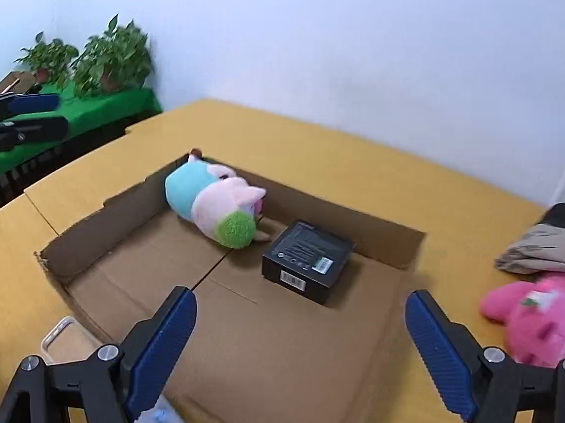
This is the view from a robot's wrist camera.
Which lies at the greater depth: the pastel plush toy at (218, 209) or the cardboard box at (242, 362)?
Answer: The pastel plush toy is the more distant one.
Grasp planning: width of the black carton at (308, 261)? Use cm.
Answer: Best guess: 10.9 cm.
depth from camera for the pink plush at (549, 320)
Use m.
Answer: Around 0.281 m.
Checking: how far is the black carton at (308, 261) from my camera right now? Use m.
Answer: The black carton at (308, 261) sits about 0.417 m away.
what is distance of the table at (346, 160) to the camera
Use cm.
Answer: Roughly 80.2 cm from the viewpoint.
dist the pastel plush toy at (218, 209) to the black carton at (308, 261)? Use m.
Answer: About 0.147 m apart.
